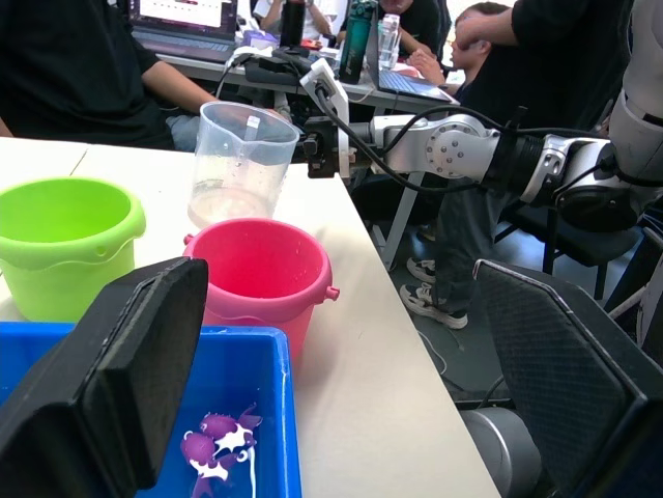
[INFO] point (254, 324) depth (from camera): 10 inches
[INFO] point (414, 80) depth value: 49 inches
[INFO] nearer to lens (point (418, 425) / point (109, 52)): point (418, 425)
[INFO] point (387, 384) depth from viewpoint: 13 inches
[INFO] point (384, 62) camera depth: 50 inches
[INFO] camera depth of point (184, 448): 9 inches
